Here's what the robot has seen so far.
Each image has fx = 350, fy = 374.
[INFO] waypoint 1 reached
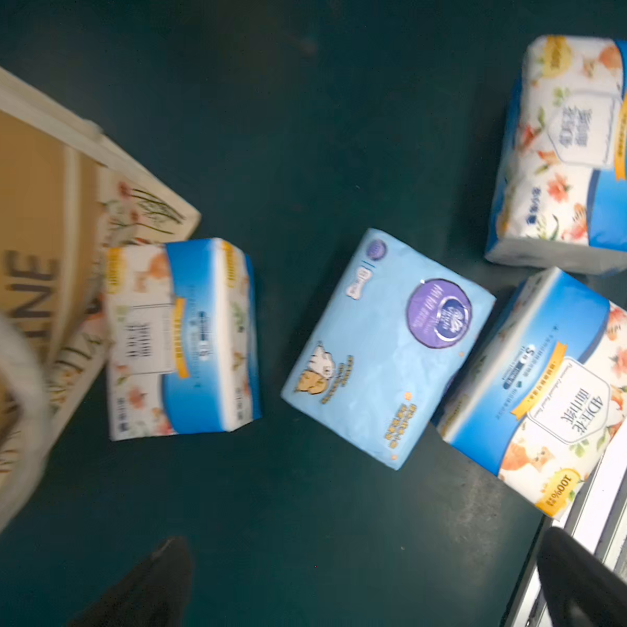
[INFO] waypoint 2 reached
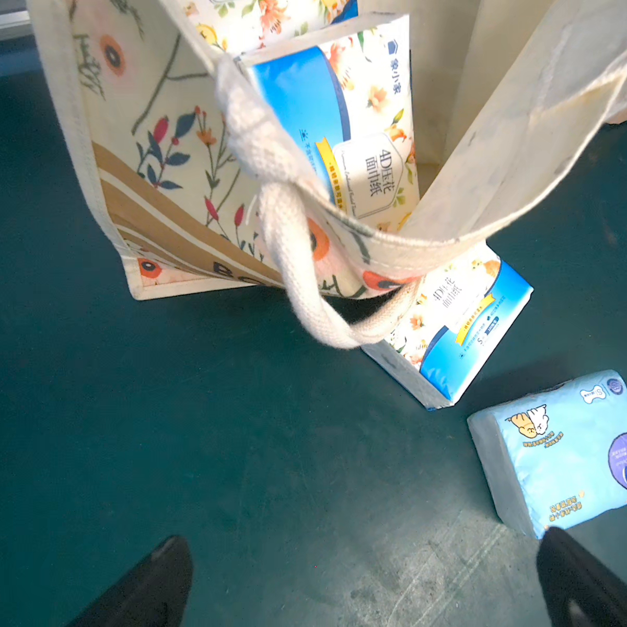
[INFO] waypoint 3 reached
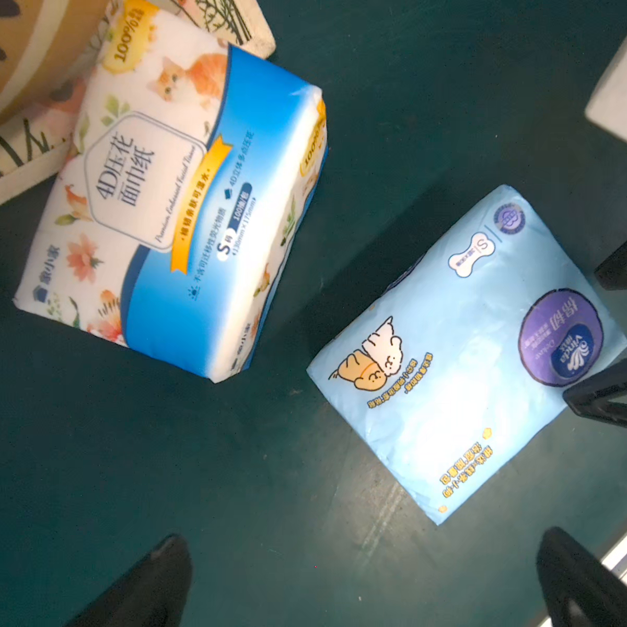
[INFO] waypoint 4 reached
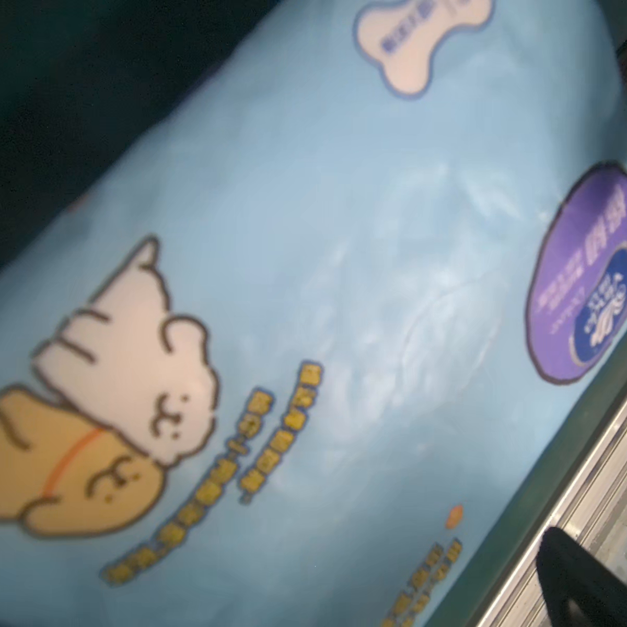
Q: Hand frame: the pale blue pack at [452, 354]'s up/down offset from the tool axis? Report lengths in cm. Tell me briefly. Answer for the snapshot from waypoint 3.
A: 0.3 centimeters up in the wrist view.
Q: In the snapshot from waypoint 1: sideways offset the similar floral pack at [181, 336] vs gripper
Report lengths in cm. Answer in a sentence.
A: It's 12.4 centimeters to the left.
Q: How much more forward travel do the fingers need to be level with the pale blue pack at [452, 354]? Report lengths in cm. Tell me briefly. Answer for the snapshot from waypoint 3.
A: Approx. 8.1 centimeters.
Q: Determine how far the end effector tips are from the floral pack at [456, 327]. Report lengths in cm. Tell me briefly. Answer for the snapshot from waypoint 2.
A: 21.2 centimeters from the fingertips.
